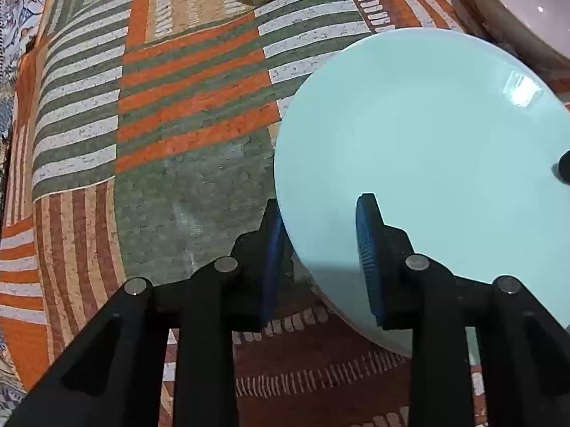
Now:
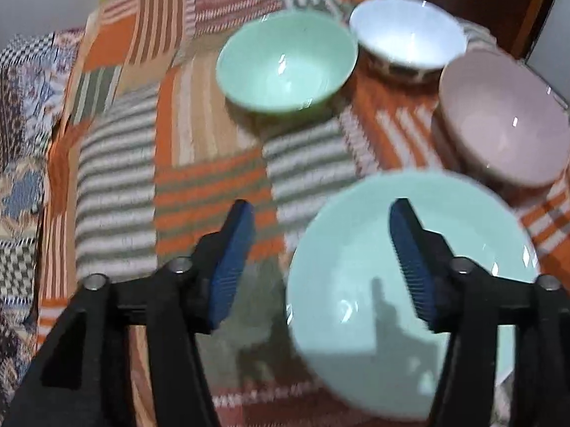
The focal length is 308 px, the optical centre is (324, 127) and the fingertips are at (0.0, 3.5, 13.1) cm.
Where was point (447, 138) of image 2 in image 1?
[472, 9]
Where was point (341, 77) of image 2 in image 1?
out of view
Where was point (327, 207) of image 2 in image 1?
[329, 64]
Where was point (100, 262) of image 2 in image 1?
[54, 162]
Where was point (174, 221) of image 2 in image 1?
[141, 100]
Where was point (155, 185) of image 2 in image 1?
[123, 65]
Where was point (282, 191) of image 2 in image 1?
[276, 51]
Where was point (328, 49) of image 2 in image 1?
out of view
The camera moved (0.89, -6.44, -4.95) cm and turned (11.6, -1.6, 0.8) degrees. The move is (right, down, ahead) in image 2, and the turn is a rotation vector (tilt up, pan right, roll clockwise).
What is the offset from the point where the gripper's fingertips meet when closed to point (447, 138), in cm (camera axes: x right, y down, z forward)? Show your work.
Match in image 1: (472, 9)
Lens distortion: too large to triangulate
Depth ≈ 29.7 cm
Right of the camera ≈ 12.6 cm
Down from the camera ≈ 1.1 cm
From the fingertips = (right, down, depth) − fingertips = (12.6, 1.1, 29.7) − (0.0, 3.5, 13.1) = (12.6, -2.4, 16.6) cm
Between the fingers? no
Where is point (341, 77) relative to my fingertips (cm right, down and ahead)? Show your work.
Match in image 1: out of view, so can't triangulate
Depth ≈ 29.8 cm
Right of the camera = (x − centre x) × depth ÷ focal length = (341 − 324) × 29.8 ÷ 308 = 1.6 cm
Down from the camera = (y − centre y) × depth ÷ focal length = (77 − 127) × 29.8 ÷ 308 = -4.8 cm
From the fingertips = (right, down, depth) − fingertips = (1.6, -4.8, 29.8) − (0.0, 3.5, 13.1) = (1.6, -8.3, 16.7) cm
Between the fingers? no
